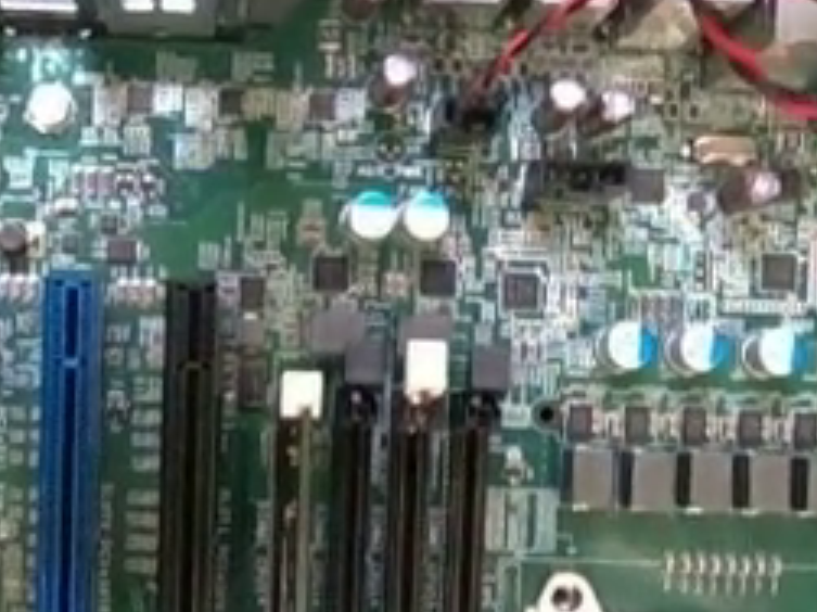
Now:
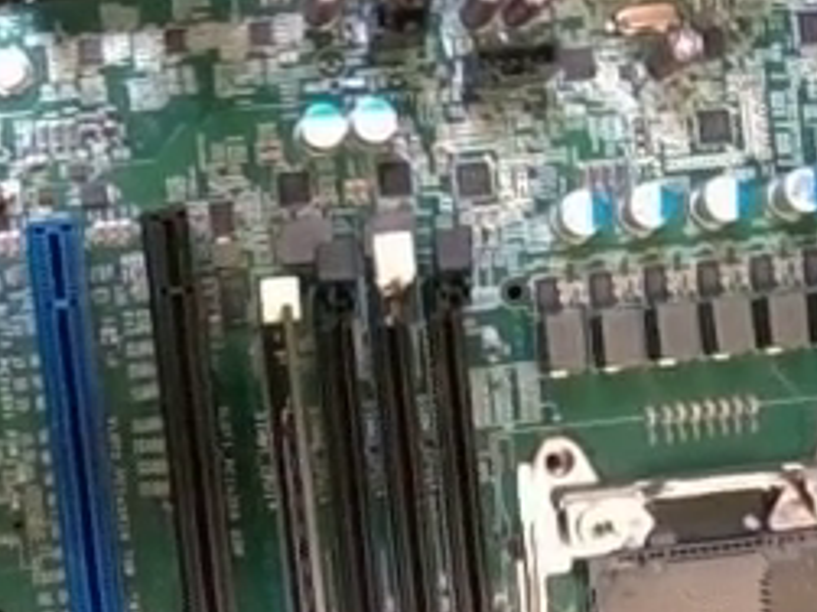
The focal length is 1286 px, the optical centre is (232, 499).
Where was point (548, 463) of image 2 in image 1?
[555, 598]
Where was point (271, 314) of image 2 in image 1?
[291, 408]
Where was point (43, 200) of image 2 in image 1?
[67, 248]
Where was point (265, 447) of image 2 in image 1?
[263, 539]
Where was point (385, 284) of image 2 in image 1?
[414, 392]
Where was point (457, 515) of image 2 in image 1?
out of view
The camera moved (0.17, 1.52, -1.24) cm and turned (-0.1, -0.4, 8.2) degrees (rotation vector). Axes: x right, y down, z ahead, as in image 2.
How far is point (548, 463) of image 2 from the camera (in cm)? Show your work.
Same point in image 1: (555, 598)
Lens distortion: small
With the camera's turn undone = (555, 598) rotated by (0.1, 0.4, -8.2) degrees = (575, 548)
Parallax in y = 548 - 463 = 85 px
Pixels from centre = 548 - 499 = 49 px
Depth = (focal length * move down - pixels from centre * move ahead) / parallax = (1286 * 1.52 - 49 * (-1.24)) / 85 = (1954.72 - (-60.76)) / 85 = 2015.48 / 85 = 23.7 cm
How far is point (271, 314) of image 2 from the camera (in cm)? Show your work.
Same point in image 1: (291, 408)
Lens distortion: small
With the camera's turn undone = (291, 408) rotated by (0.1, 0.4, -8.2) degrees = (286, 398)
Parallax in y = 398 - 314 = 84 px
Pixels from centre = 398 - 499 = -101 px
Depth = (focal length * move down - pixels from centre * move ahead) / parallax = (1286 * 1.52 - (-101) * (-1.24)) / 84 = (1954.72 - 125.24) / 84 = 1829.48 / 84 = 21.8 cm
